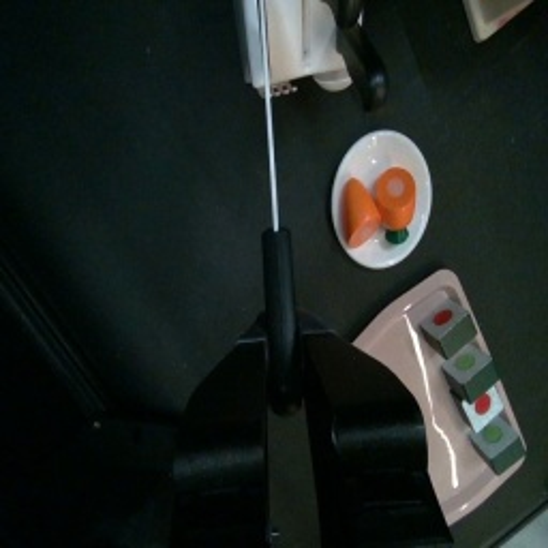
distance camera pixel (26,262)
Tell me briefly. In this image, the depth of pixel (26,262) is roughly 318 millimeters.
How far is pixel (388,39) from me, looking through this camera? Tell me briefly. The camera sees pixel (388,39) at a depth of 294 millimeters.
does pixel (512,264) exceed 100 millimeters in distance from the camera yes
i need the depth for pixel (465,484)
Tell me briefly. From the lens, pixel (465,484) is about 384 millimeters away.
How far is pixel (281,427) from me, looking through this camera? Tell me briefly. Seen from the camera, pixel (281,427) lies at a depth of 362 millimeters.
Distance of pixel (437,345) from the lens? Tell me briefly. From the viewpoint of this photo, pixel (437,345) is 319 millimeters away.
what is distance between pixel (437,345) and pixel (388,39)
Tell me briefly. Pixel (437,345) and pixel (388,39) sit about 216 millimeters from each other.
